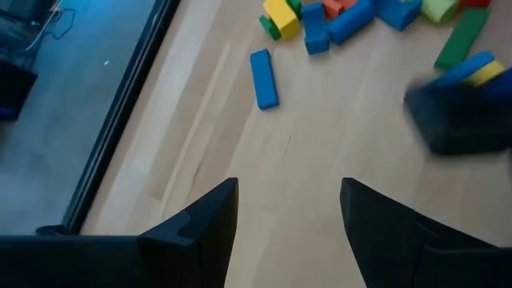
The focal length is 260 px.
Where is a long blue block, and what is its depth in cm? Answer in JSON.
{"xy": [266, 89], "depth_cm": 37.1}
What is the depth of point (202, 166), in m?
0.400
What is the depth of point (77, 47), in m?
2.211
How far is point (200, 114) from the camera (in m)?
0.424
